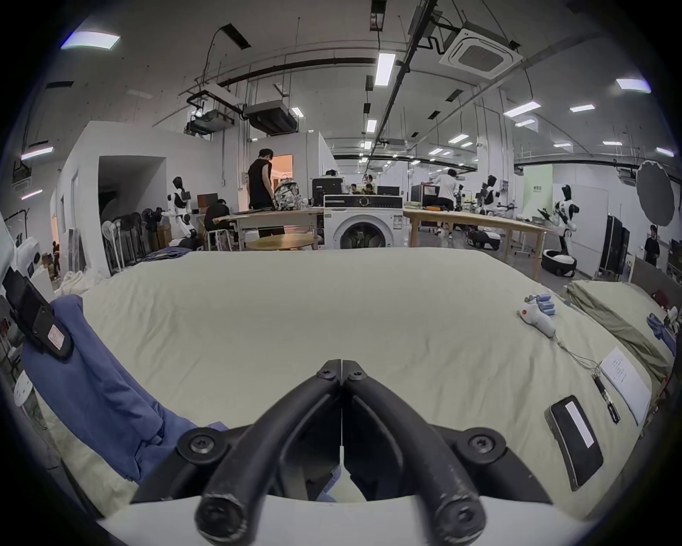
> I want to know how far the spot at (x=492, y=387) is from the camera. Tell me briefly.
Seen from the camera, the spot at (x=492, y=387) lies at a depth of 22.1 cm.
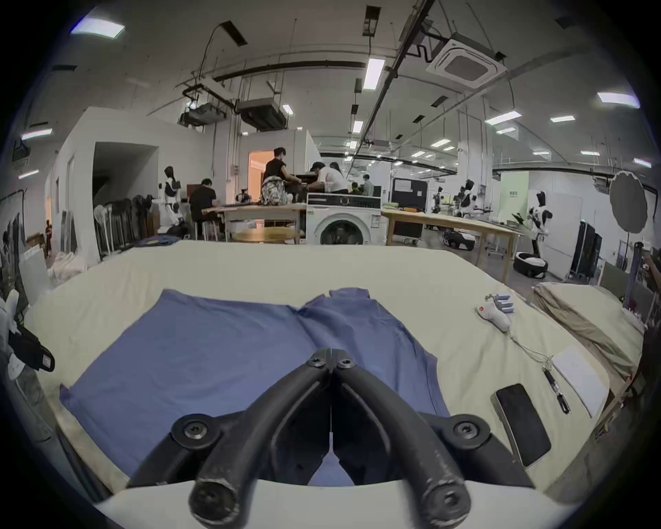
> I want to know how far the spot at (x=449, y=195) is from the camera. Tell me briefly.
Seen from the camera, the spot at (x=449, y=195) lies at a depth of 573.3 cm.
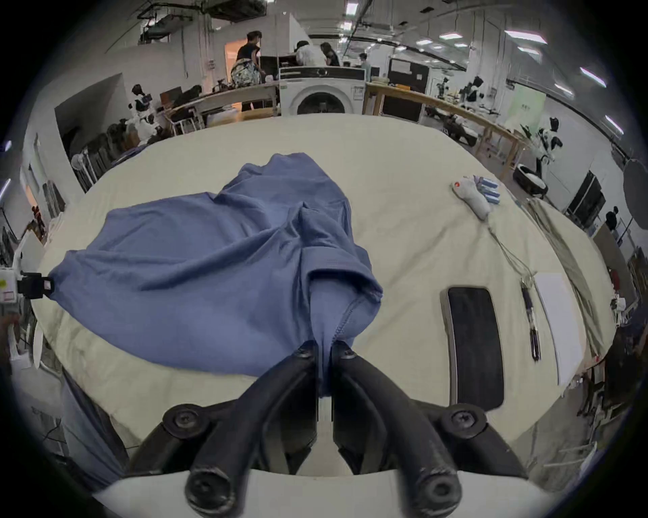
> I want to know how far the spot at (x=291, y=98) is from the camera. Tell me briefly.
Seen from the camera, the spot at (x=291, y=98) lies at a depth of 102.3 cm.
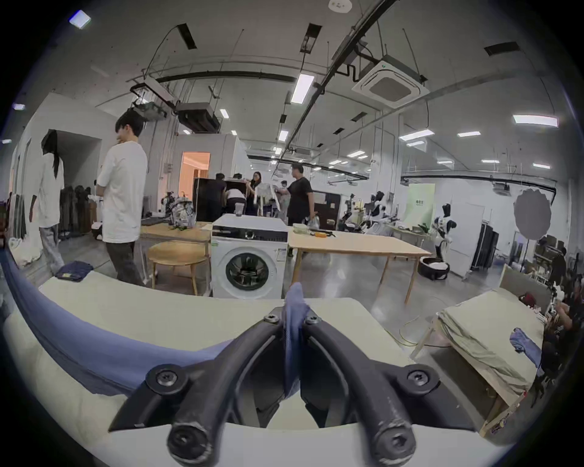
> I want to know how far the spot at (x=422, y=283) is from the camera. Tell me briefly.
Seen from the camera, the spot at (x=422, y=283) lies at a depth of 250.9 cm.
